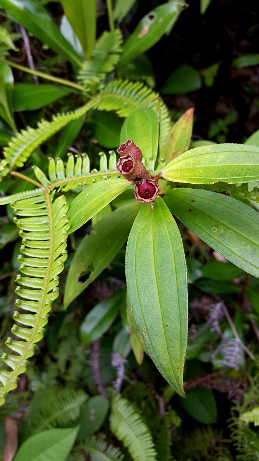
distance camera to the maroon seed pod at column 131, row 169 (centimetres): 15.3
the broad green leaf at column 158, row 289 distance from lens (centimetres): 14.6
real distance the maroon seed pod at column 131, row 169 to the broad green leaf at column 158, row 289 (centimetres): 5.6
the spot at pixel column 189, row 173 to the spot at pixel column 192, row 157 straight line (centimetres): 0.8
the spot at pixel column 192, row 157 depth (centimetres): 15.3
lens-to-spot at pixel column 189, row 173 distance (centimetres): 15.2
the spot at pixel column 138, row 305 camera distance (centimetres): 14.7
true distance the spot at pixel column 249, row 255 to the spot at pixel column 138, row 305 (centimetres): 5.7
